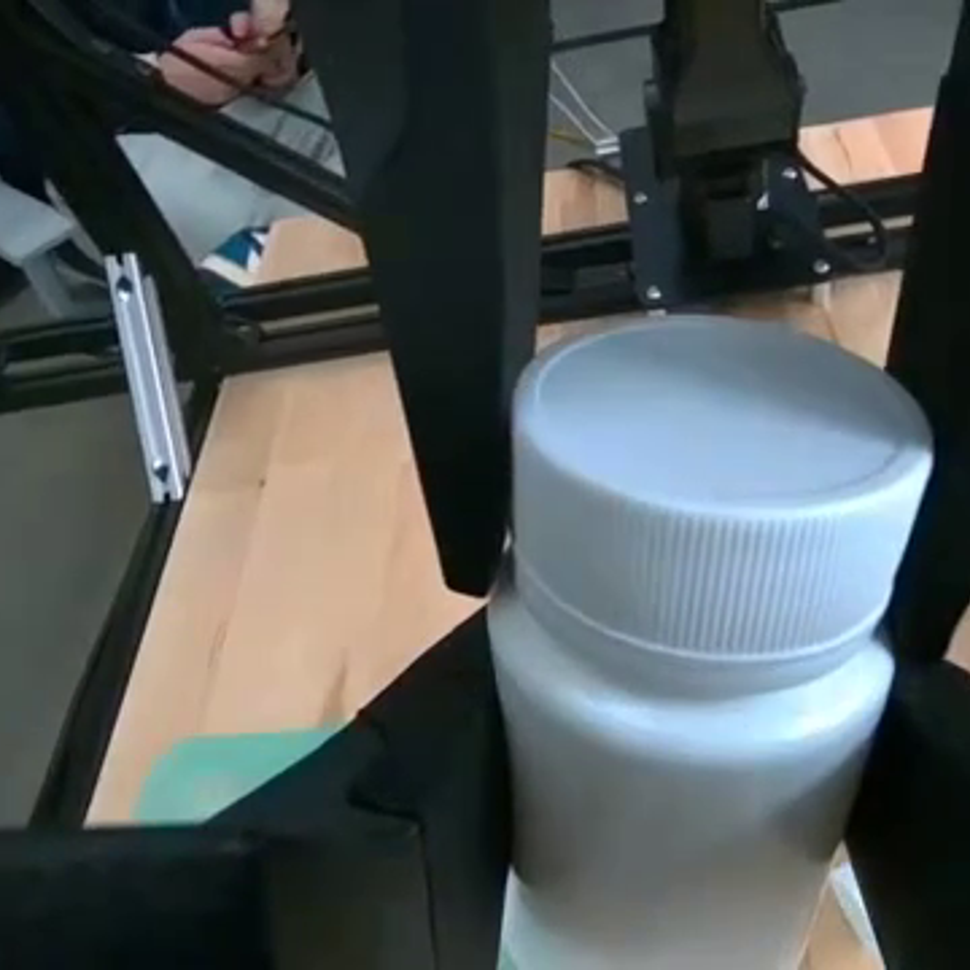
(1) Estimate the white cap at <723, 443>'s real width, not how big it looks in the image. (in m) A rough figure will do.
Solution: 0.03 m
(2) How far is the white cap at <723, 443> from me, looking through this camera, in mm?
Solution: 70 mm
